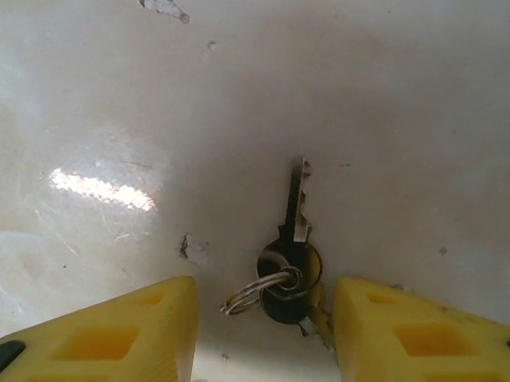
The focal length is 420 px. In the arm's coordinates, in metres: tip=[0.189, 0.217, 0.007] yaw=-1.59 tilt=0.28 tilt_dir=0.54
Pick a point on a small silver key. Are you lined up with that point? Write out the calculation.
Small silver key: pixel (295, 204)
Going straight down, the gripper lands at: (266, 297)
Gap right in the picture ≈ 0.006 m
Gap up in the picture ≈ 0.022 m
Picture right, in the arm's axes = (cos(yaw), sin(yaw)) = (cos(-1.59), sin(-1.59)) = (-0.019, -1.000)
Picture up, in the arm's axes = (-sin(yaw), cos(yaw)) = (1.000, -0.019)
Move = gap right · picture right + gap up · picture up = 0.006 · (-0.019, -1.000) + 0.022 · (1.000, -0.019) = (0.022, -0.006) m
Target = tip + move = (0.189, 0.217) + (0.022, -0.006) = (0.211, 0.211) m
Length of the move = √(0.022² + (-0.006)²) = 0.023 m
Lined up (within 0.02 m)? 0.023 ≥ 0.02, so no
